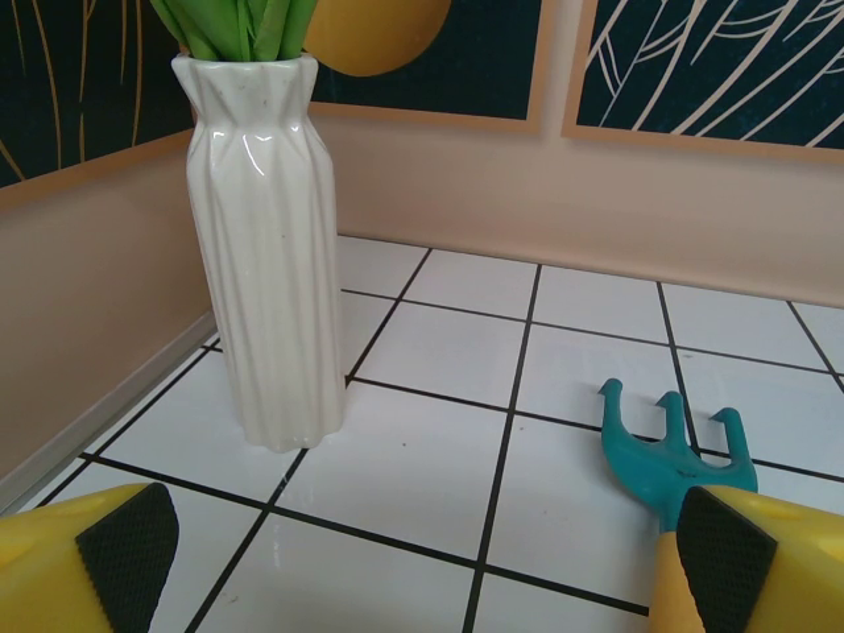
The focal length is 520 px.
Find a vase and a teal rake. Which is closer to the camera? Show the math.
Vase: at (271, 251), depth ≈ 20.7 cm
Teal rake: at (675, 449), depth ≈ 24.9 cm
Depths: 20.7 < 24.9
Closer to the camera: vase
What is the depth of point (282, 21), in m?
0.174
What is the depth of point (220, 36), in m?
0.172
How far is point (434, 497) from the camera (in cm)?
24.8
